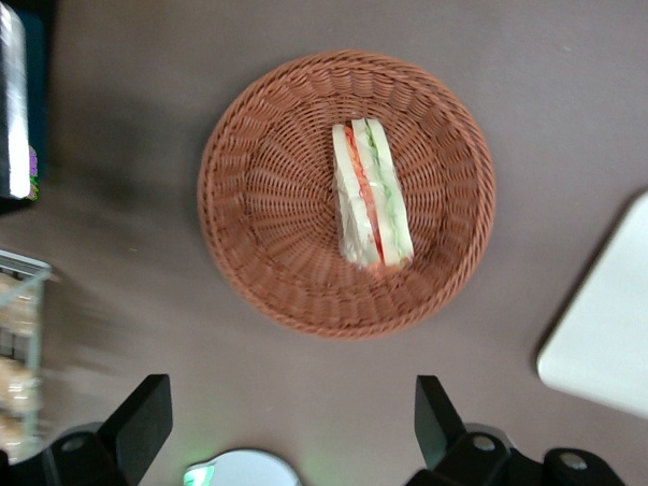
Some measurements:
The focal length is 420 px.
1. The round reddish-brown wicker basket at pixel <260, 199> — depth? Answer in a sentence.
The round reddish-brown wicker basket at pixel <260, 199> lies at roughly 45.9 cm from the camera.
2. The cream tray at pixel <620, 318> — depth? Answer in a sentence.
The cream tray at pixel <620, 318> lies at roughly 49.0 cm from the camera.
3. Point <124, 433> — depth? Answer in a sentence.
Point <124, 433> lies at roughly 11.4 cm from the camera.
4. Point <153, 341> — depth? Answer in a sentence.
Point <153, 341> lies at roughly 55.0 cm from the camera.
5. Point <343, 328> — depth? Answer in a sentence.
Point <343, 328> lies at roughly 46.3 cm from the camera.
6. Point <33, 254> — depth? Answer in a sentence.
Point <33, 254> lies at roughly 51.7 cm from the camera.
